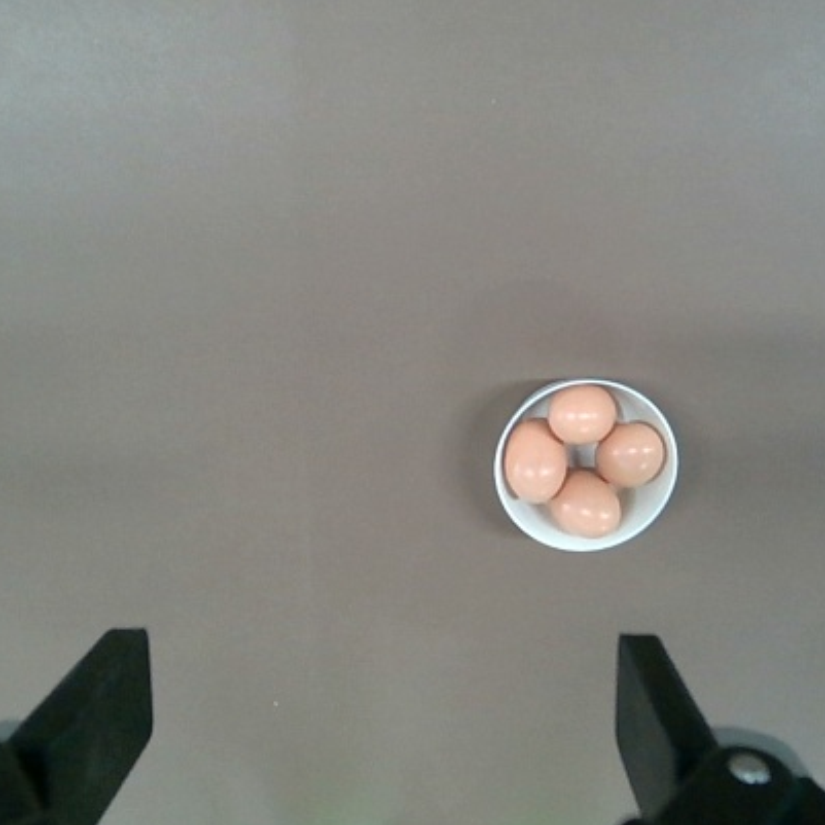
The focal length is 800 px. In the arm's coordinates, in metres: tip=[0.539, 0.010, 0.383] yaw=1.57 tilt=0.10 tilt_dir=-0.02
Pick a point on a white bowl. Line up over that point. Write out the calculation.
White bowl: at (640, 503)
Spot straight below the gripper: (422, 325)
Offset right in the image ≈ 0.143 m
Offset up in the image ≈ -0.114 m
Image right, in the arm's axes = (cos(yaw), sin(yaw)) = (cos(1.57), sin(1.57)) = (0.001, 1.000)
Image up, in the arm's axes = (-sin(yaw), cos(yaw)) = (-1.000, 0.001)
Move = offset right × image right + offset up × image up = 0.143 × (0.001, 1.000) + (-0.114) × (-1.000, 0.001) = (0.114, 0.143) m
Goal = tip + move = (0.539, 0.010) + (0.114, 0.143) = (0.653, 0.153) m
Distance to move = √(0.114² + 0.143²) = 0.183 m
Already lined up (within 0.02 m)? 0.183 ≥ 0.02, so no
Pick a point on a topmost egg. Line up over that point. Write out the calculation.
Topmost egg: at (583, 410)
Spot straight below the gripper: (422, 325)
Offset right in the image ≈ 0.101 m
Offset up in the image ≈ -0.047 m
Image right, in the arm's axes = (cos(yaw), sin(yaw)) = (cos(1.57), sin(1.57)) = (0.001, 1.000)
Image up, in the arm's axes = (-sin(yaw), cos(yaw)) = (-1.000, 0.001)
Move = offset right × image right + offset up × image up = 0.101 × (0.001, 1.000) + (-0.047) × (-1.000, 0.001) = (0.047, 0.101) m
Goal = tip + move = (0.539, 0.010) + (0.047, 0.101) = (0.586, 0.111) m
Distance to move = √(0.047² + 0.101²) = 0.111 m
Already lined up (within 0.02 m)? 0.111 ≥ 0.02, so no
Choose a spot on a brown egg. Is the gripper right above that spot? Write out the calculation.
Brown egg: at (632, 451)
Spot straight below the gripper: (422, 325)
Offset right in the image ≈ 0.133 m
Offset up in the image ≈ -0.074 m
Image right, in the arm's axes = (cos(yaw), sin(yaw)) = (cos(1.57), sin(1.57)) = (0.001, 1.000)
Image up, in the arm's axes = (-sin(yaw), cos(yaw)) = (-1.000, 0.001)
Move = offset right × image right + offset up × image up = 0.133 × (0.001, 1.000) + (-0.074) × (-1.000, 0.001) = (0.074, 0.133) m
Goal = tip + move = (0.539, 0.010) + (0.074, 0.133) = (0.613, 0.143) m
Distance to move = √(0.074² + 0.133²) = 0.152 m
Lined up (within 0.02 m)? 0.152 ≥ 0.02, so no
